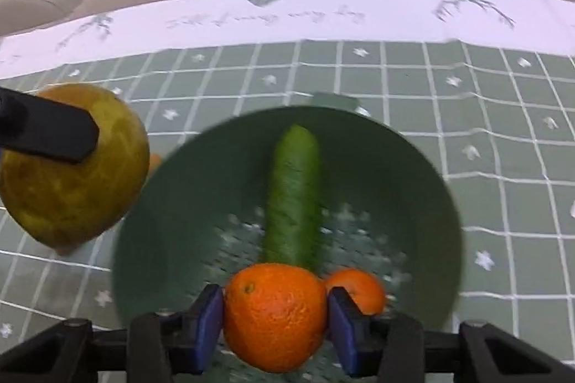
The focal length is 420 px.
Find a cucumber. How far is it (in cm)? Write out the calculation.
Pixel: (294, 201)
Edge pixels: (267, 193), (321, 199)
Size in pixels = √((321 - 267)² + (199 - 193)²) = 54 px
Physical size ≈ 3.4 cm
Distance = focal length · physical size / size in pixels = 420 · 3.4 / 54 = 26.4 cm
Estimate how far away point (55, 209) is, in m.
0.129
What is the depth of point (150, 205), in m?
0.258
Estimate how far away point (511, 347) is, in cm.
7.2
